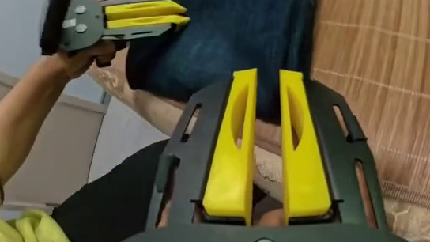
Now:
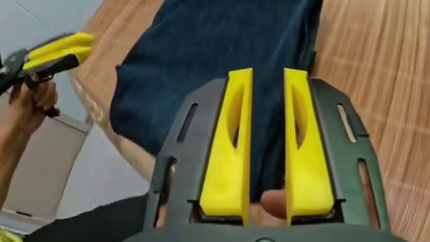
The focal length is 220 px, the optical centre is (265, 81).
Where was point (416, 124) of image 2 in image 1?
[428, 37]
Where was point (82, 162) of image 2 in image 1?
[102, 143]
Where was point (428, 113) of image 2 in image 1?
out of view
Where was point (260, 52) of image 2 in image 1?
out of view
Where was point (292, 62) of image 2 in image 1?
out of view
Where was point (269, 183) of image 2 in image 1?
hidden
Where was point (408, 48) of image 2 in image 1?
out of view
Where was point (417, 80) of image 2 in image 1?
out of view
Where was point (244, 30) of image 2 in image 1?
out of view
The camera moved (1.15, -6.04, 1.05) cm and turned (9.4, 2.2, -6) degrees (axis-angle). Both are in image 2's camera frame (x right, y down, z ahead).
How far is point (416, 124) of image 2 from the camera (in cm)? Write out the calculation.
Same point in image 1: (428, 37)
Lens distortion: too large to triangulate
Depth: about 29.8 cm
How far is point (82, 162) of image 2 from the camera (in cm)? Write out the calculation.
Same point in image 1: (102, 143)
Lens distortion: too large to triangulate
Depth: about 161.9 cm
